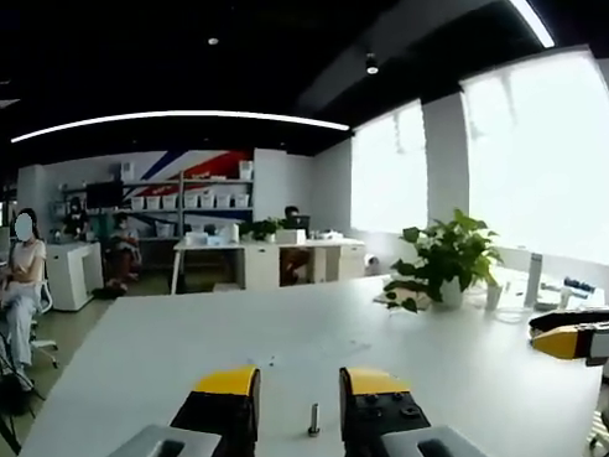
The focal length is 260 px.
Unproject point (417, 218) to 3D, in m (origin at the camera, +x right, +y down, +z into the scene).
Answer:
(1.408, -0.143, 3.031)

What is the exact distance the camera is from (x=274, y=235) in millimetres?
3199

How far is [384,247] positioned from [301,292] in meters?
2.758

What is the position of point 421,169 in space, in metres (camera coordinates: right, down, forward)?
(1.467, -0.767, 2.992)

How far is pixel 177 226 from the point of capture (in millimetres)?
4176

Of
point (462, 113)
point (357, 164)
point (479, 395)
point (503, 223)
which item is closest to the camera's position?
point (479, 395)

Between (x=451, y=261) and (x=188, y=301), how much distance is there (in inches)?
36.20

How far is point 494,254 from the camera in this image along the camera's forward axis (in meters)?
0.713

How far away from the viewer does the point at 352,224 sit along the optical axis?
168.79 inches

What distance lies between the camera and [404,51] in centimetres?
244.2

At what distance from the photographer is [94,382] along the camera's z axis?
30.6 centimetres

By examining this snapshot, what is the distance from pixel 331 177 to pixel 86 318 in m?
4.554

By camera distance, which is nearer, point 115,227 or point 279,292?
point 279,292

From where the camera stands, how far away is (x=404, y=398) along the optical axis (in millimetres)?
72

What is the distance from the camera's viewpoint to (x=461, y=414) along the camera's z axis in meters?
0.284

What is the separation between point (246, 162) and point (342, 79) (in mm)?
2354

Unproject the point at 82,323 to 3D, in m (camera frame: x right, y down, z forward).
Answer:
(-2.330, 0.939, 1.843)

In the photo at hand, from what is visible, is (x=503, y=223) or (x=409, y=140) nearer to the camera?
(x=503, y=223)

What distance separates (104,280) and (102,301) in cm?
50.8

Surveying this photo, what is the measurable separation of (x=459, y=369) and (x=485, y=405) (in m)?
0.131

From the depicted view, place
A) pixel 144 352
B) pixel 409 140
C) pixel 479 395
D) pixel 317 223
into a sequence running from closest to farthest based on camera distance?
pixel 479 395
pixel 144 352
pixel 409 140
pixel 317 223

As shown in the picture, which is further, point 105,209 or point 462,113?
point 105,209

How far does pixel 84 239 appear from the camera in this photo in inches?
118.47
